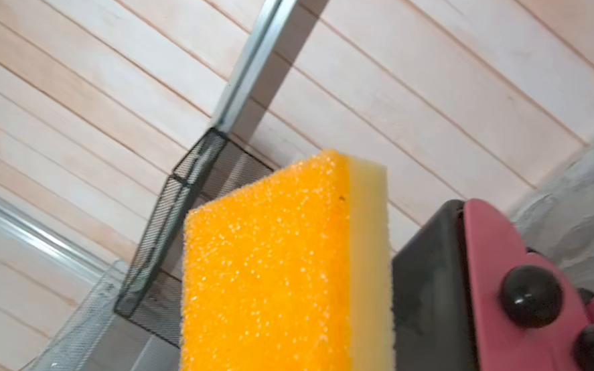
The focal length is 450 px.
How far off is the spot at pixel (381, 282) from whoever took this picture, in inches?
4.3 inches from the camera.
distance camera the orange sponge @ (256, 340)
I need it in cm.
That's 11.7 centimetres.
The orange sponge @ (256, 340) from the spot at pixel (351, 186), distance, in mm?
roughly 45 millimetres
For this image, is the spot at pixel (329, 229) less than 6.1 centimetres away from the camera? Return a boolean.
false
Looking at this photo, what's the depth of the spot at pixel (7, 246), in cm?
I'd say 88.4 centimetres.
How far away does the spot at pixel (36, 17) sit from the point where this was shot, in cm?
The spot at pixel (36, 17) sits about 68.8 centimetres away.
